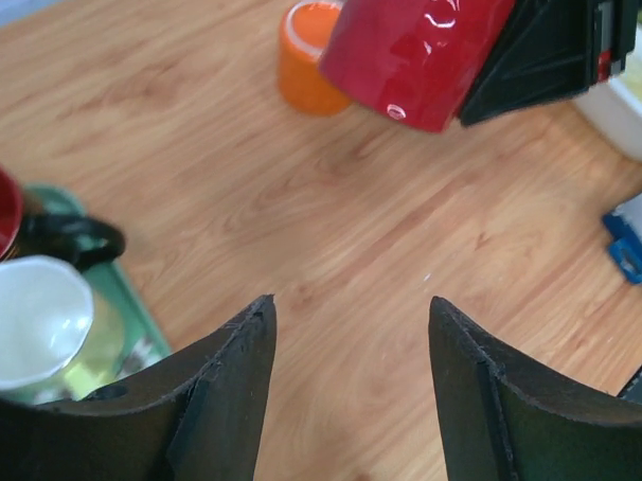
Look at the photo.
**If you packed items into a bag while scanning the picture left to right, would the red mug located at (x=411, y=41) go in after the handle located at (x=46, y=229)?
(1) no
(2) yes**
2

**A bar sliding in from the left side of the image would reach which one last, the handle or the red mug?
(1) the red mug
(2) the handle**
1

